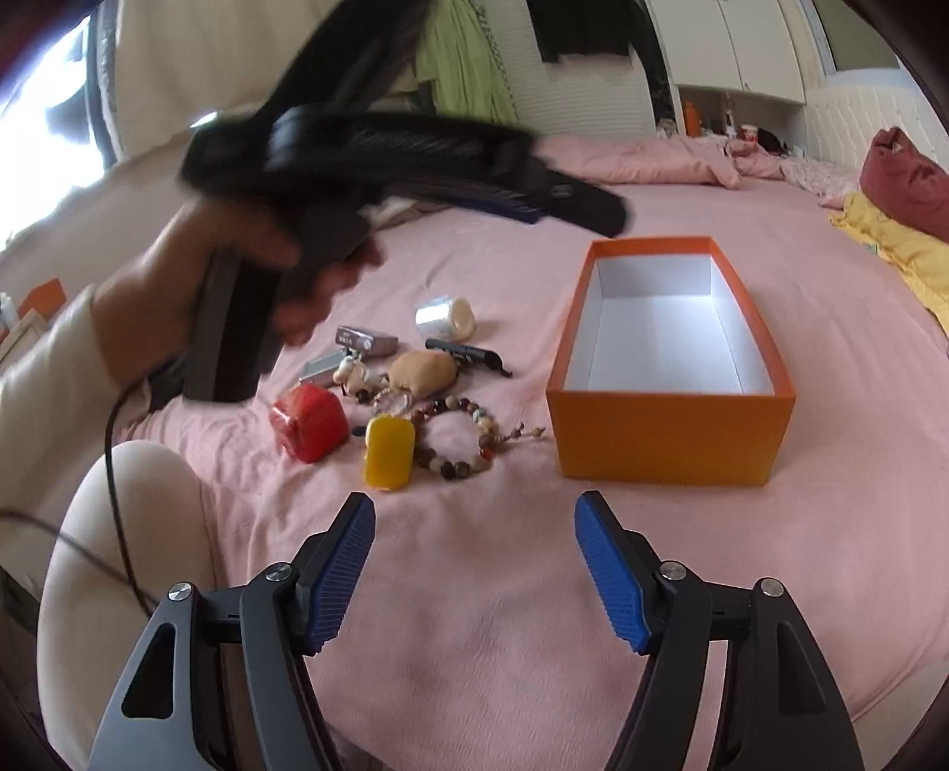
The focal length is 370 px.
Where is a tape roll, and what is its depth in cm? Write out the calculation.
Location: (445, 318)
Edges: (414, 320), (474, 320)
Span in the image = 474 - 414 = 60 px
Actual span ≈ 5.9 cm
Distance from the camera = focal length * actual span / span in the image = 370 * 5.9 / 60 = 36.4 cm
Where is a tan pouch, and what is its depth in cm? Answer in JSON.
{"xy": [424, 371], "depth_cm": 28.7}
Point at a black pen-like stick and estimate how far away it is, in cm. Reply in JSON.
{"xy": [469, 353], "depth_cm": 29.9}
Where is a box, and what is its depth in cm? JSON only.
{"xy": [671, 439], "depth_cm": 16.2}
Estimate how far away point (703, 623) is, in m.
0.05
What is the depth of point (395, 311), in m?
0.46
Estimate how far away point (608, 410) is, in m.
0.17
